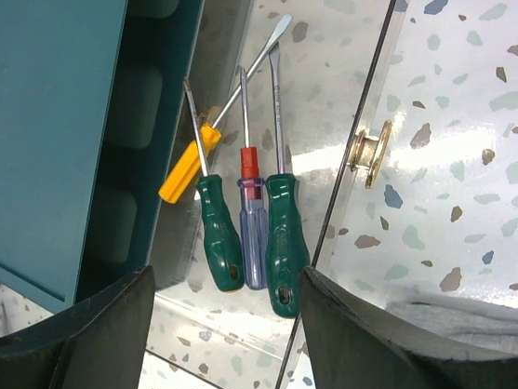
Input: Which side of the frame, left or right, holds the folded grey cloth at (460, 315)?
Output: Right.
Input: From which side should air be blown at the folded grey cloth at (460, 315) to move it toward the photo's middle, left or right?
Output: Right.
